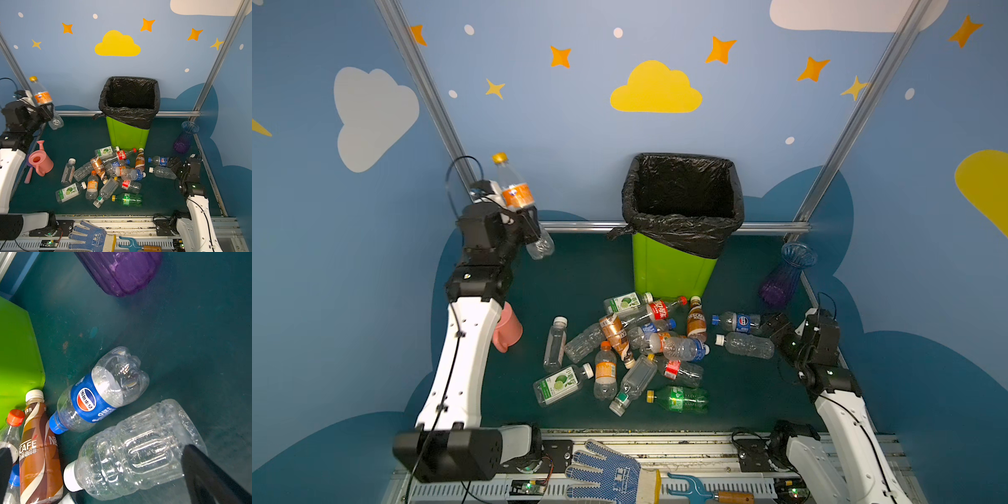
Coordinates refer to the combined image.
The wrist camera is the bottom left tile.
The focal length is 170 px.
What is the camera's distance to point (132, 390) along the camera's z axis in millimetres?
197

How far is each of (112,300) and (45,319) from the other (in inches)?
6.88

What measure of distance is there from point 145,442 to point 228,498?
96 mm

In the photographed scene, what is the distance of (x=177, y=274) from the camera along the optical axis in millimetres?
230

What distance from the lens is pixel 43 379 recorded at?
1.056 ft

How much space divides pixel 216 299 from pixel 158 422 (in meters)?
0.14

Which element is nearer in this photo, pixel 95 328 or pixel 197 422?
pixel 197 422

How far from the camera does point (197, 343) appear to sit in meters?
0.21

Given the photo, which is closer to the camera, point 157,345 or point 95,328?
point 157,345

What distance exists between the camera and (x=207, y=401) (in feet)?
0.67

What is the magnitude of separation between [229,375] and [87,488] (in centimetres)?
18.2

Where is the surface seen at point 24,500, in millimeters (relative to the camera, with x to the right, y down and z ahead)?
(-134, 149, 221)

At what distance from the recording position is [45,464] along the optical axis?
0.24 meters

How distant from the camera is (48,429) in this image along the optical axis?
0.27m

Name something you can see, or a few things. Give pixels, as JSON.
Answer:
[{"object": "clear bottle", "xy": [137, 452]}]

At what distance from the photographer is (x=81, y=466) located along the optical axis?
0.19 meters

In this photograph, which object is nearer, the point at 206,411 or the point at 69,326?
the point at 206,411

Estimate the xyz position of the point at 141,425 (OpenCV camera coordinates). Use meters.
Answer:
(0.013, 0.042, 0.177)
